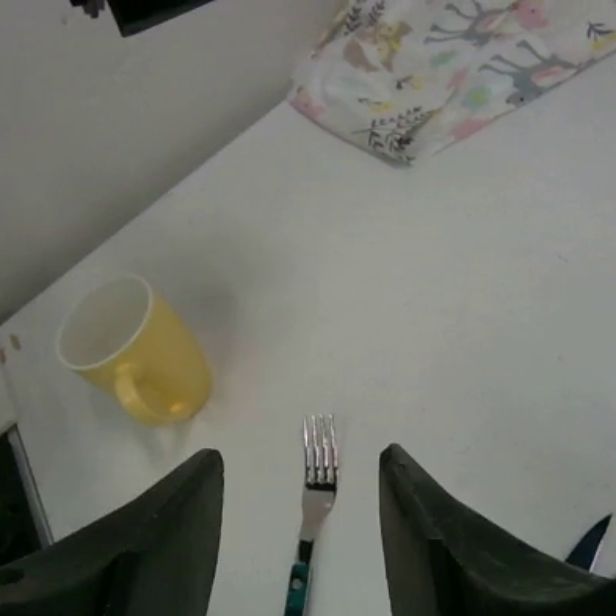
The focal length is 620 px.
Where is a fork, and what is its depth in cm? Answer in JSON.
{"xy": [320, 430], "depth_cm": 43.0}
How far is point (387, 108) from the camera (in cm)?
59.6
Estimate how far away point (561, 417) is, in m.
0.367
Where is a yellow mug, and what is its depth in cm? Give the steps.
Location: (159, 383)
Edge pixels: (82, 300), (195, 413)
Apparent size = √((195 − 82)² + (413 − 300)²) = 160 px
Real size ≈ 11.7 cm
Distance from the camera = focal length × real size ÷ apparent size = 620 × 11.7 ÷ 160 = 45.3 cm
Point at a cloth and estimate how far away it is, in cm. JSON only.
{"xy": [406, 77], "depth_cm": 61.2}
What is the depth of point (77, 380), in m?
0.567
